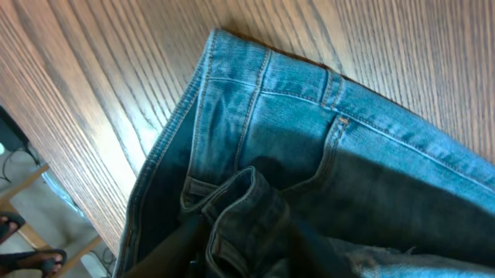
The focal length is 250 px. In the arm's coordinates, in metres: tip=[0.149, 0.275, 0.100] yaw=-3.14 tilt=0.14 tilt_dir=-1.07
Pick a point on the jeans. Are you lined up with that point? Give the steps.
Jeans: at (286, 149)
Where the gripper would land: (255, 143)
Gap right in the picture ~ 0.023 m
Gap up in the picture ~ -0.004 m
Picture right, in the arm's axes = (cos(yaw), sin(yaw)) = (cos(-3.14), sin(-3.14)) = (-1.000, -0.002)
Picture up, in the arm's axes = (-sin(yaw), cos(yaw)) = (0.002, -1.000)
Move = gap right * picture right + gap up * picture up = 0.023 * (-1.000, -0.002) + (-0.004) * (0.002, -1.000) = (-0.023, 0.004) m
New position = tip + move = (0.149, 0.275) + (-0.023, 0.004) = (0.126, 0.279) m
Distance to move = sqrt((-0.023)**2 + 0.004**2) = 0.023 m
Lined up (within 0.02 m)? 0.023 >= 0.02, so no
